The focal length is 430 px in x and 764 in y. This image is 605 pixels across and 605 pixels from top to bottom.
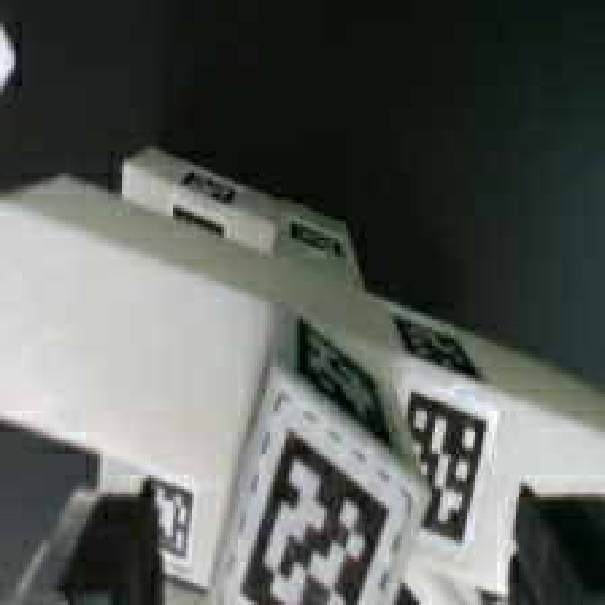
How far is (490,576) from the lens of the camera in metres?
0.12

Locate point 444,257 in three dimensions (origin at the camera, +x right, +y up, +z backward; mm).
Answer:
(66, 11, -206)

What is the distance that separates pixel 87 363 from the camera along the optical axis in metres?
0.10

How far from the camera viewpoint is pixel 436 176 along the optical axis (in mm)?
200

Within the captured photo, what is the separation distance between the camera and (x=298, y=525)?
0.247ft

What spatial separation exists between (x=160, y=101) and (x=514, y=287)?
17.4 cm

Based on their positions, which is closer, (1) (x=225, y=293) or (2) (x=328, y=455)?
(2) (x=328, y=455)

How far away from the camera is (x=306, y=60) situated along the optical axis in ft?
0.63

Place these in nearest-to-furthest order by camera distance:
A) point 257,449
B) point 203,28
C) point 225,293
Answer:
point 257,449, point 225,293, point 203,28

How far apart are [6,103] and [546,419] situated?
226mm

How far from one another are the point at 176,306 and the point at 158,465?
0.078 feet

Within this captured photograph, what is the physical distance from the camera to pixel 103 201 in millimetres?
115

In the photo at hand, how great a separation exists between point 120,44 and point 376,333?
0.480 feet

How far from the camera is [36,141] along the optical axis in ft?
0.65

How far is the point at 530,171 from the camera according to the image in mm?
200

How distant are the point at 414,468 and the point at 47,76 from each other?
193mm

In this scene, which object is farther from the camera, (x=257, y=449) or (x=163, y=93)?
(x=163, y=93)

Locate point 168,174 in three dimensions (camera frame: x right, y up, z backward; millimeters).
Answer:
(-57, 29, -176)

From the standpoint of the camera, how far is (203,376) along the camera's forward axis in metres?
0.10

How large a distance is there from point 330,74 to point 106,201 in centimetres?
10.9

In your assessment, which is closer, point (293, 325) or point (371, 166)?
point (293, 325)

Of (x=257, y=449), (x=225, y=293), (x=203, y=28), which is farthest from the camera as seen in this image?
(x=203, y=28)

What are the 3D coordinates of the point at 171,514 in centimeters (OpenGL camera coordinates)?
(-5.8, -5.3, -18.4)
